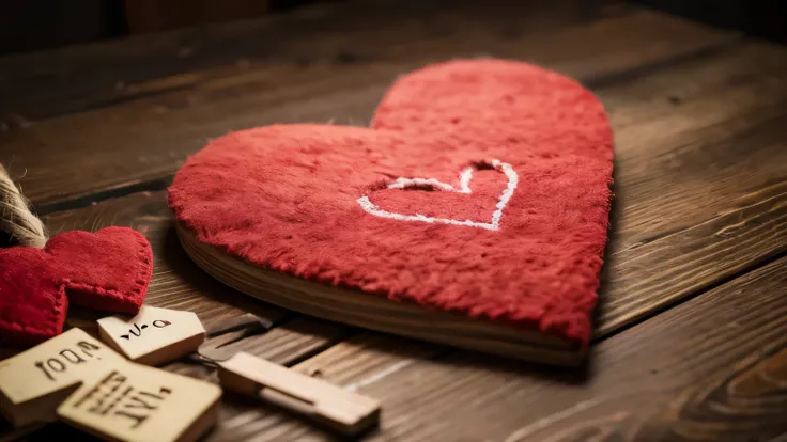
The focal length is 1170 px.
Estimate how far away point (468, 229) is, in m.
0.490
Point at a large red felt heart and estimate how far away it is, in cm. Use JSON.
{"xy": [427, 198], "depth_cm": 52.0}
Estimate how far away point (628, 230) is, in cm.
53.3
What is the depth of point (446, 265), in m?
0.466
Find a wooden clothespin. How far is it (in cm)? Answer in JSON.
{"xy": [299, 393], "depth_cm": 42.5}
